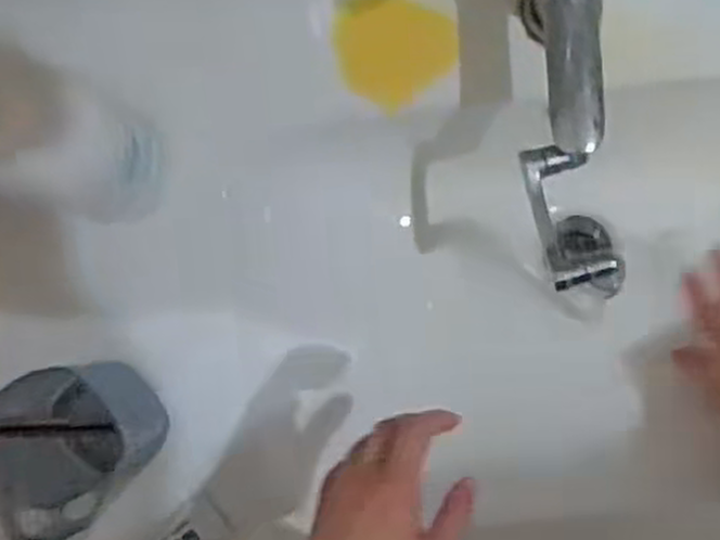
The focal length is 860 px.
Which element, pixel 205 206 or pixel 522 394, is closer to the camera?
pixel 205 206

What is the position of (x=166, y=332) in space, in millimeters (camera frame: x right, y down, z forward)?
(-128, 46, 635)

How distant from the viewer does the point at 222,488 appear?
2.048 feet

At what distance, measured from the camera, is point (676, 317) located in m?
0.664

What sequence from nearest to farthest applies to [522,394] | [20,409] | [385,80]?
[20,409]
[385,80]
[522,394]

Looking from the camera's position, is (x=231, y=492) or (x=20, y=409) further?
(x=231, y=492)

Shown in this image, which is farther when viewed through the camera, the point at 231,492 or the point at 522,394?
the point at 522,394

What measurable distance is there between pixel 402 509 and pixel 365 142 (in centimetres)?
32.9

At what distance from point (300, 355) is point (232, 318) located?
6.0 centimetres

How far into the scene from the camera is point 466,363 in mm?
706

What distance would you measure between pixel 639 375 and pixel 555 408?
74 mm

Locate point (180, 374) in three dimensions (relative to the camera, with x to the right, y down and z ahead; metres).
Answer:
(-0.120, 0.076, 0.636)

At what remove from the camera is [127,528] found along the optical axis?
653 mm

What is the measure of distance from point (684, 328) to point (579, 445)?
0.130 m

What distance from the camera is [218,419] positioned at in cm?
63.4

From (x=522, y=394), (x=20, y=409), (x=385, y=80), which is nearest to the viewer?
(x=20, y=409)

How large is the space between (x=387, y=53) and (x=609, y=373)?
0.298 m

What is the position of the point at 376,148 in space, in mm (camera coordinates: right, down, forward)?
(16, -89, 683)

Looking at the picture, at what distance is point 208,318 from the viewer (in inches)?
25.11

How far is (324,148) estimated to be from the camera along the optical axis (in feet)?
2.194

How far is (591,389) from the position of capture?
27.07 inches

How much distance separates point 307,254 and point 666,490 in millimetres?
339

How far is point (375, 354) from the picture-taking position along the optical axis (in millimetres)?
694
